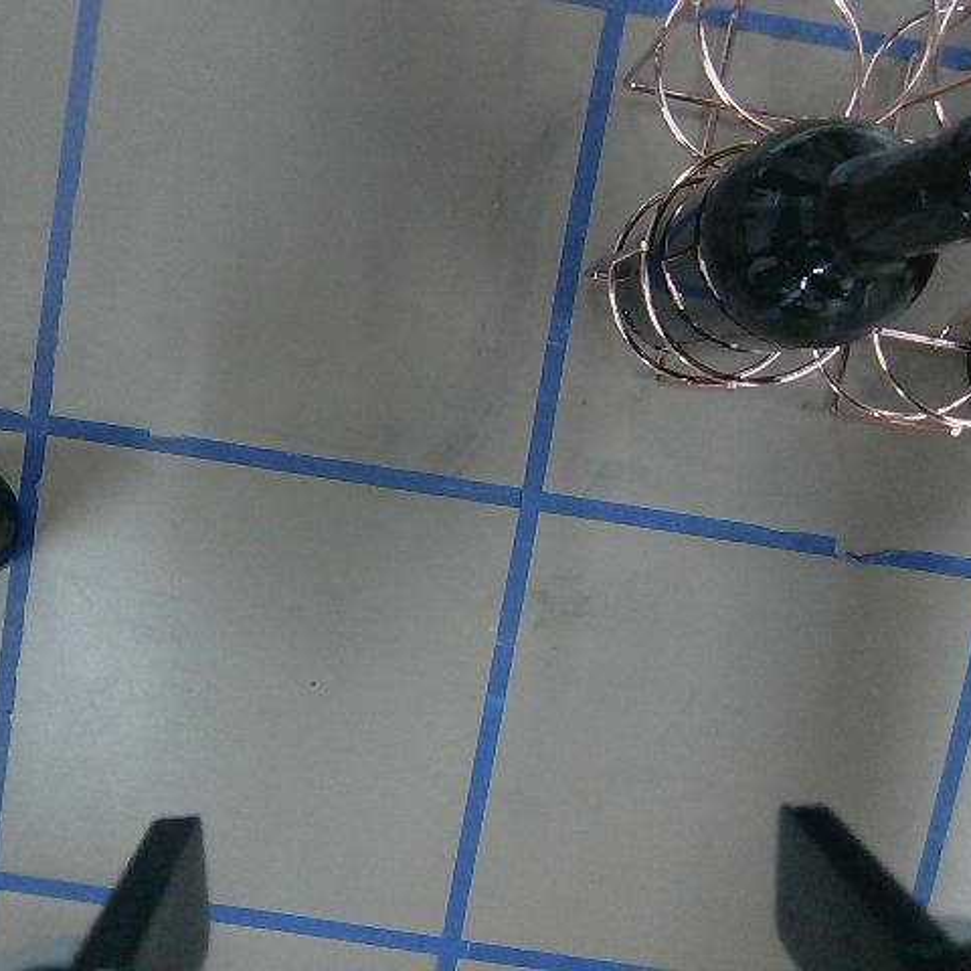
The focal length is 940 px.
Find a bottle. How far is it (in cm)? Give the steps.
Position in the image: (812, 237)
Endpoints: (847, 119), (867, 332)
Span in pixels = sqrt((867 - 847)^2 + (332 - 119)^2) = 214 px
Actual span ≈ 6.5 cm
Depth = focal length * actual span / span in pixels = 940 * 6.5 / 214 = 28.6 cm
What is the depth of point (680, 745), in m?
0.476
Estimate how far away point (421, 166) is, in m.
0.444
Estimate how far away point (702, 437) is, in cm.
45.9
